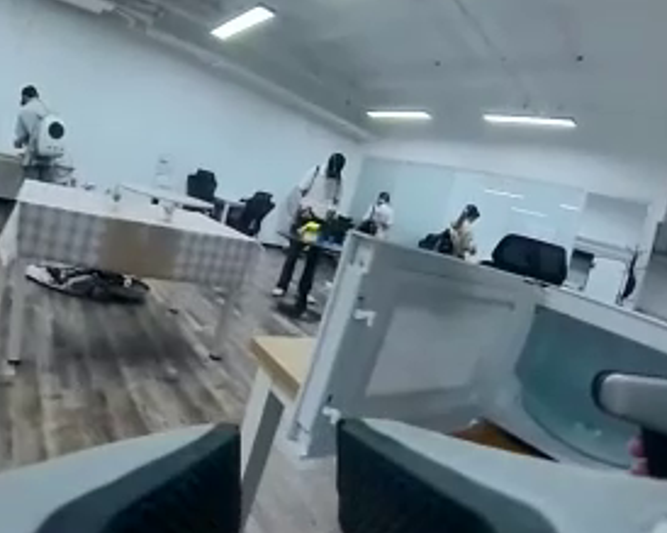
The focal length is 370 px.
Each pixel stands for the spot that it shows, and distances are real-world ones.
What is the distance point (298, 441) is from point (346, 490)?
30.7cm

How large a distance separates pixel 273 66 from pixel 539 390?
218.23 inches

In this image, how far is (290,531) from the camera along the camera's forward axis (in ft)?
3.402

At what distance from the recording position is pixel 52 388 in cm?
125.7

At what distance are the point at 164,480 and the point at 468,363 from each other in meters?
0.495

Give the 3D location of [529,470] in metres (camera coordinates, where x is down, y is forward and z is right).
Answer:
(0.043, 0.068, 0.042)

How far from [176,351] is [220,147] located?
148.99 inches

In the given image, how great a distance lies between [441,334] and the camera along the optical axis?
440 mm

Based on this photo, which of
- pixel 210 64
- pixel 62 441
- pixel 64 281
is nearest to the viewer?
pixel 62 441

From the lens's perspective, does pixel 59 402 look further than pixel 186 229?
No

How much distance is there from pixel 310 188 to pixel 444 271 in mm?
3293

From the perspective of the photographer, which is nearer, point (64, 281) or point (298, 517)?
point (298, 517)

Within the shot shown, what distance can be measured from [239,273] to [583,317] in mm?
1673

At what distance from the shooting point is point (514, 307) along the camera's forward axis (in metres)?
0.524

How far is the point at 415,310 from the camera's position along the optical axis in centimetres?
39.7

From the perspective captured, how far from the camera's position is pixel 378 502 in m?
0.082

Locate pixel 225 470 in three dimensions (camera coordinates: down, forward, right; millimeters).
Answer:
(54, 87, -27)

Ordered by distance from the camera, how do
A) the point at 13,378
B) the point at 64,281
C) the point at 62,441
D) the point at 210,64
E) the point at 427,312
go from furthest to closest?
the point at 210,64
the point at 64,281
the point at 13,378
the point at 62,441
the point at 427,312

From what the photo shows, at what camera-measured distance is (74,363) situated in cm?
148.0

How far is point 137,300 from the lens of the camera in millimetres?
2427

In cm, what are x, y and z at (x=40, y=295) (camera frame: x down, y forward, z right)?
(20.8, 193.2, -186.7)

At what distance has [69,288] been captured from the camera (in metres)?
2.133

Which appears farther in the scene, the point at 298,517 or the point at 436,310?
the point at 298,517
